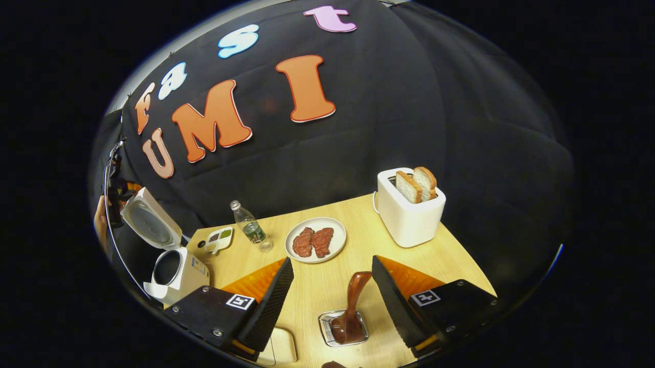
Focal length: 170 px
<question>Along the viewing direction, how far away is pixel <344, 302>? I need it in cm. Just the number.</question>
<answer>28.4</answer>
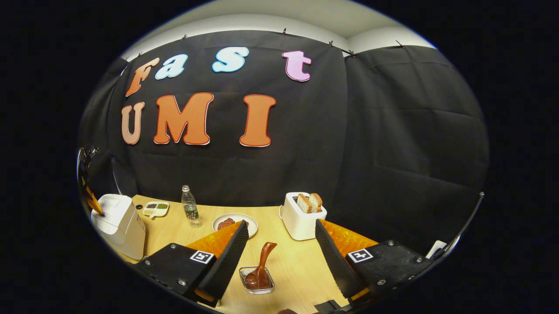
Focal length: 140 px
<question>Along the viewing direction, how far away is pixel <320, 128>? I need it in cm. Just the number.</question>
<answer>77.0</answer>
